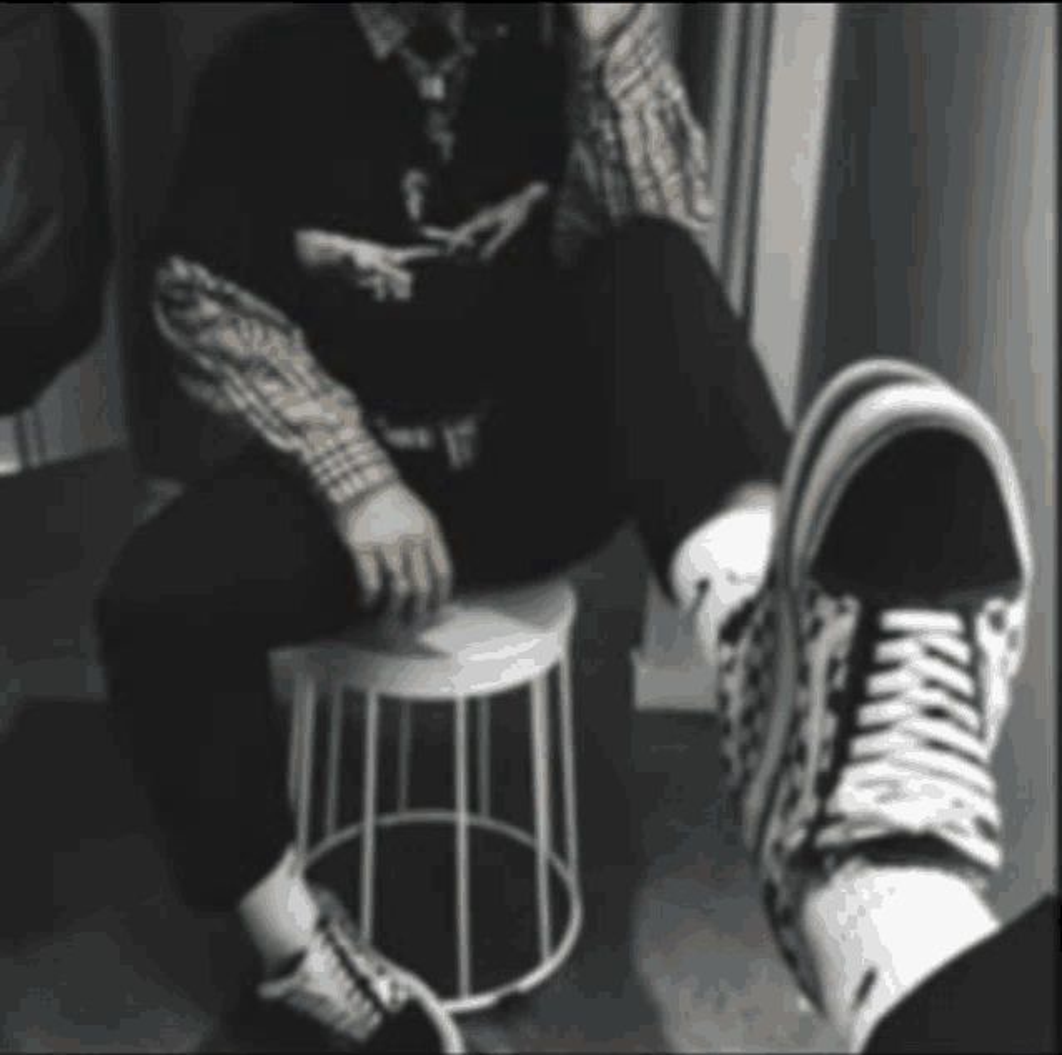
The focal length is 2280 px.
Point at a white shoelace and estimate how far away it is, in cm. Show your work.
Pixel: (919, 746)
Endpoints: (916, 832), (926, 613)
Size in pixels = sqrt((926 - 916)^2 + (832 - 613)^2) = 219 px
Real size: about 9.4 cm
Depth = focal length * real size / size in pixels = 2280 * 9.4 / 219 = 97.9 cm
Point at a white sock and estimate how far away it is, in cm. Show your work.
Pixel: (888, 937)
Endpoints: (823, 985), (964, 879)
Size in pixels = sqrt((964 - 823)^2 + (985 - 879)^2) = 176 px
Real size: about 7.1 cm
Depth = focal length * real size / size in pixels = 2280 * 7.1 / 176 = 92.0 cm
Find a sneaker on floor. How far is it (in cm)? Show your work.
Pixel: (878, 646)
Endpoints: (818, 1005), (923, 381)
Size in pixels = sqrt((923 - 818)^2 + (1005 - 381)^2) = 633 px
Real size: about 27.0 cm
Depth = focal length * real size / size in pixels = 2280 * 27.0 / 633 = 97.3 cm
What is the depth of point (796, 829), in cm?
95.6
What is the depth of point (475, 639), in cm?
124.7
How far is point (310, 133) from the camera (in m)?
1.26
